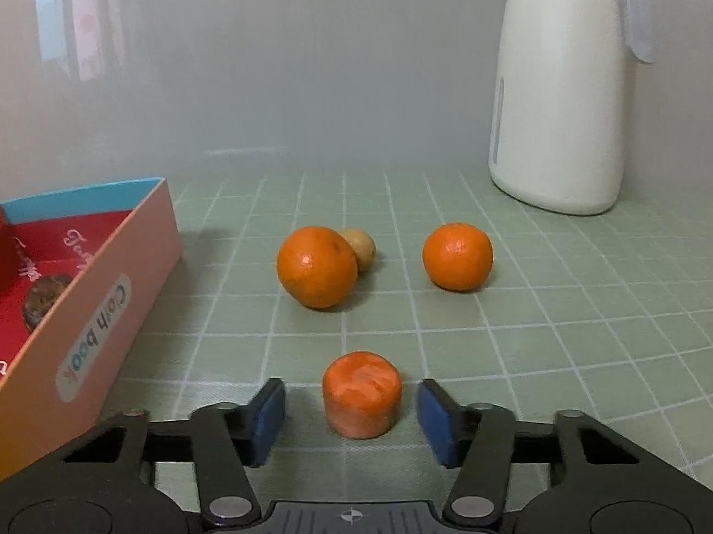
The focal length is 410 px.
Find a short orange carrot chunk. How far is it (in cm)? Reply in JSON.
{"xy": [362, 402], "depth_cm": 14.1}
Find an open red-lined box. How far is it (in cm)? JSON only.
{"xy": [93, 316], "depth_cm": 15.3}
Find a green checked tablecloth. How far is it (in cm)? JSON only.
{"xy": [546, 350], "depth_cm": 18.6}
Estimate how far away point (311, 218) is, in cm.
30.2
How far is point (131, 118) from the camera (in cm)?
38.4
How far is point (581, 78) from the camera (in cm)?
24.1
